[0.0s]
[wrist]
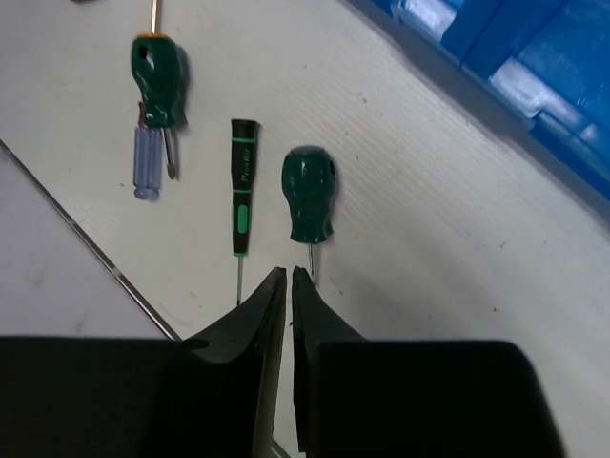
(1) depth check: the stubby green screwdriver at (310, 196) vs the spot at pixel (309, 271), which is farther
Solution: the spot at pixel (309, 271)
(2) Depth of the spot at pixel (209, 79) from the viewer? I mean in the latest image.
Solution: around 10.3 in
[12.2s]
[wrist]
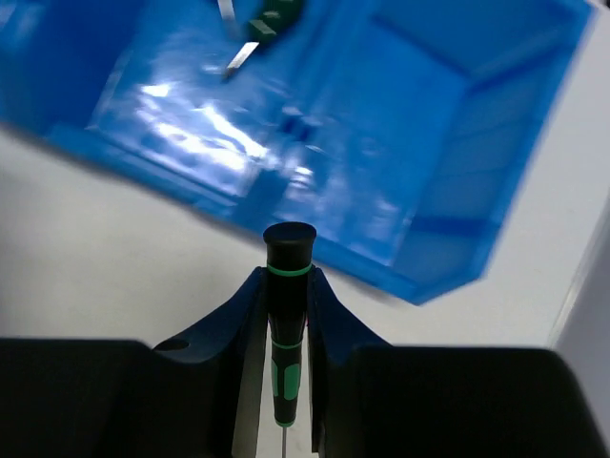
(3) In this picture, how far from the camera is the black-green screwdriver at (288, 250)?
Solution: around 4.8 in
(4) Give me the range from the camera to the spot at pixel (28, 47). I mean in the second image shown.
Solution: around 7.6 in
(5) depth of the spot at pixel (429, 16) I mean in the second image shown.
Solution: around 12.0 in
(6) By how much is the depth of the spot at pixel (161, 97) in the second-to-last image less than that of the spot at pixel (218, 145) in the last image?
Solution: 2.2 in
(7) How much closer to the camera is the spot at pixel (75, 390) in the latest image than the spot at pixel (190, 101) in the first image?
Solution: 9.4 in
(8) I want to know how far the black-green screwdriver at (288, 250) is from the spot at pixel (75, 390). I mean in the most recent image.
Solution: around 3.6 in
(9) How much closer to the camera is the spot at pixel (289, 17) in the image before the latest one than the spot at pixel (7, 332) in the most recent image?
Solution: 2.1 in
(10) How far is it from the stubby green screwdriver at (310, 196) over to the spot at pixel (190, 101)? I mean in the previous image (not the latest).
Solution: around 4.8 in
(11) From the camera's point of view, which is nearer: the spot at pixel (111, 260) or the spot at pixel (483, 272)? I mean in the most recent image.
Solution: the spot at pixel (483, 272)
